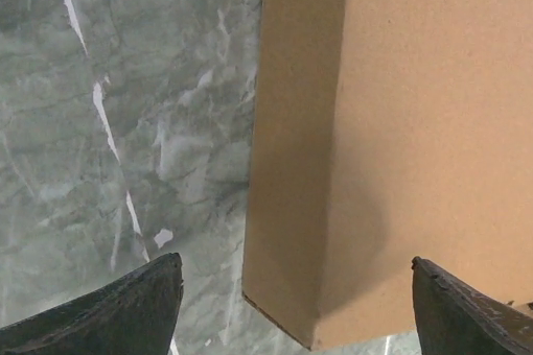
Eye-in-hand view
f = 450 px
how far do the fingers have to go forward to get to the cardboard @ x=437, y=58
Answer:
0.07 meters
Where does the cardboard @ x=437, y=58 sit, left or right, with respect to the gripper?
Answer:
right
